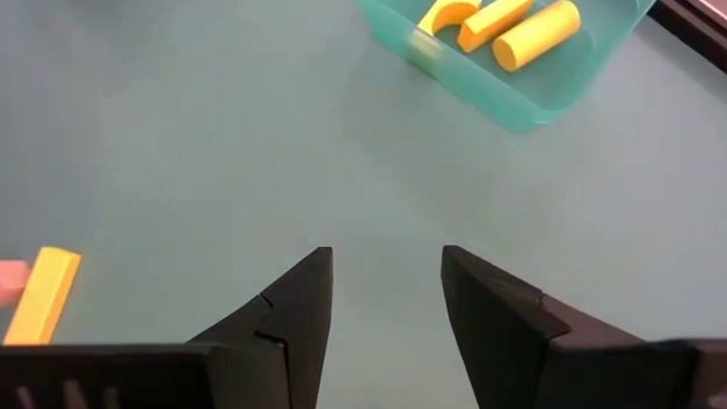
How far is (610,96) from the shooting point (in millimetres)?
308

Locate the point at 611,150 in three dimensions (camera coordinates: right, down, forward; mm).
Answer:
(200, -44, 302)

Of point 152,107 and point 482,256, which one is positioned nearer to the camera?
point 482,256

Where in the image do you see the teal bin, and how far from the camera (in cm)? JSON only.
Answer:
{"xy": [485, 92], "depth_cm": 29.3}

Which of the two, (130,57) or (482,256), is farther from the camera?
(130,57)

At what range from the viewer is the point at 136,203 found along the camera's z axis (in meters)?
0.334

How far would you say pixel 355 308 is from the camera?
303 millimetres

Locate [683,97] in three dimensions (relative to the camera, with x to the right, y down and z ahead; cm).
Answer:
(25.9, -8.6, 30.2)

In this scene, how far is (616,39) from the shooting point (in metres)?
0.309

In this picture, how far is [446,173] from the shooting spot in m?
0.312

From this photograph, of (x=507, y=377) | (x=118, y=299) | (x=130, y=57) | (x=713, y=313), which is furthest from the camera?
(x=130, y=57)

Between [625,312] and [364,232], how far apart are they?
0.208 m

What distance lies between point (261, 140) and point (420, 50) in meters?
0.154

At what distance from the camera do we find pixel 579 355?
0.054 m

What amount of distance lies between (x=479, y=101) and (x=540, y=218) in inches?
4.20

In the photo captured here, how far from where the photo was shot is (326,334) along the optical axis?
92mm

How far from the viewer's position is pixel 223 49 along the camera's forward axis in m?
0.349

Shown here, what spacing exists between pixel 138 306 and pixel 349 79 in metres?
0.268
